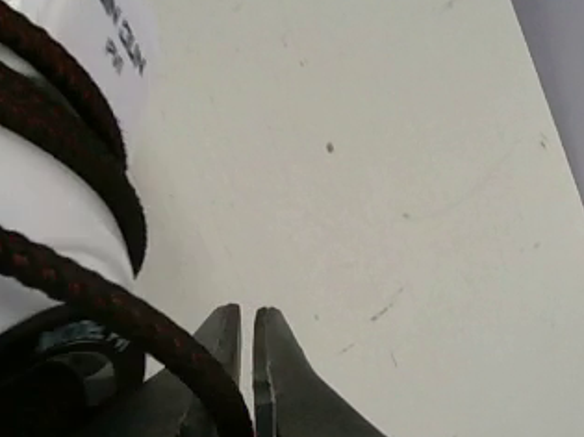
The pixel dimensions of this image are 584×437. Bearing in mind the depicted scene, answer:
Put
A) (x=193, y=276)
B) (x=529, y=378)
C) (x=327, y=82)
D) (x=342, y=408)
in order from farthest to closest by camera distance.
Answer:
1. (x=529, y=378)
2. (x=327, y=82)
3. (x=193, y=276)
4. (x=342, y=408)

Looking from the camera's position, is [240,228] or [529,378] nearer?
[240,228]

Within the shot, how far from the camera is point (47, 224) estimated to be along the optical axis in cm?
9.3

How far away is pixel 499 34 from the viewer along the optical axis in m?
0.56

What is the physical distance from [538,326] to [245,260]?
0.26m

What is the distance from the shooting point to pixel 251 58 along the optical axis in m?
0.44

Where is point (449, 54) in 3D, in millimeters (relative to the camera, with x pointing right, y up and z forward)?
(113, 118, 530)

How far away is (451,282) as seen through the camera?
0.51m

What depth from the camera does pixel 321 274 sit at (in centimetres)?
45.0

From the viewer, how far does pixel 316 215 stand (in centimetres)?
45.3

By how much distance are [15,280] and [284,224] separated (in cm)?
35.7

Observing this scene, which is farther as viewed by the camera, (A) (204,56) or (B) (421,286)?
(B) (421,286)

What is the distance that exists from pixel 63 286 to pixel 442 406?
44.2 centimetres

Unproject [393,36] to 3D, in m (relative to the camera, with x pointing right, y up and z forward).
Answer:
(0.070, 0.125, 0.504)

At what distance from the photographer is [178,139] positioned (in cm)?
41.0

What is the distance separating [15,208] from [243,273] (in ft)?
1.10

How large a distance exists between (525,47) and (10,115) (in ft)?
1.79

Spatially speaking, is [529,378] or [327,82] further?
[529,378]

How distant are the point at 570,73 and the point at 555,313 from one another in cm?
18.6

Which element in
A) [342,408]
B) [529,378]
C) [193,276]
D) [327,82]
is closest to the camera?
[342,408]

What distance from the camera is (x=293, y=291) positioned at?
0.44 m

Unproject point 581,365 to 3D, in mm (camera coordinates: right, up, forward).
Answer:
(228, -116, 570)

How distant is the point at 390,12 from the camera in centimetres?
50.4
